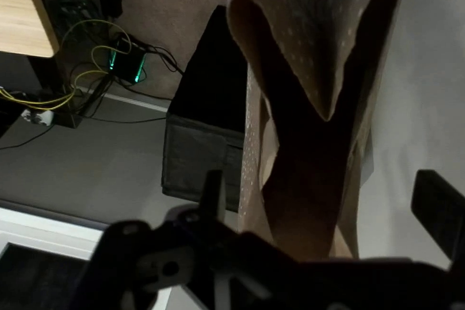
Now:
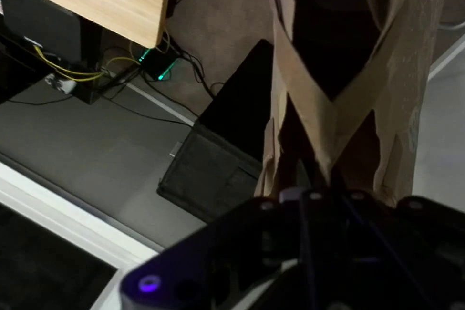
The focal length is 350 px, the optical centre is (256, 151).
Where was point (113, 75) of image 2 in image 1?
[91, 91]
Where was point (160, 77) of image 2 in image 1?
[136, 79]
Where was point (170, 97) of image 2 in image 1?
[153, 95]
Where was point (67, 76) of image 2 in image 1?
[41, 108]
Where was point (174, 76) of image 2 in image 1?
[149, 73]
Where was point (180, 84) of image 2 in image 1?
[159, 79]
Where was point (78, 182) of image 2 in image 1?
[88, 206]
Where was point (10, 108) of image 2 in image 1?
[2, 156]
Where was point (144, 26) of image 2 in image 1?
[32, 36]
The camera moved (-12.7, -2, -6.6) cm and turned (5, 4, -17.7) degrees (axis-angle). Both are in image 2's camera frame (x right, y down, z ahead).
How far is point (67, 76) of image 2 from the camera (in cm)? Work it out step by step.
Match in image 1: (41, 108)
Lens distortion: small
Corrected for the turn = (41, 108) rotated by (-5, -4, 17.7) degrees = (30, 68)
Shift in x = 30 − 67 = -37 px
Pixels from centre = 30 − 256 = -226 px
Depth = (focal length × move right − pixels from centre × move ahead) / shift = (350 × (-12.7) − (-226) × (-6.6)) / (-37) = (-4445 − 1491.6) / (-37) = -5936.6 / (-37) = 160.4 cm
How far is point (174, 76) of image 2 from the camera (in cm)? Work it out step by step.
Match in image 1: (149, 73)
Lens distortion: small
Corrected for the turn = (149, 73) rotated by (-5, -4, 17.7) degrees = (149, 70)
Shift in x = 149 − 174 = -25 px
Pixels from centre = 149 − 256 = -107 px
Depth = (focal length × move right − pixels from centre × move ahead) / shift = (350 × (-12.7) − (-107) × (-6.6)) / (-25) = (-4445 − 706.2) / (-25) = -5151.2 / (-25) = 206.0 cm
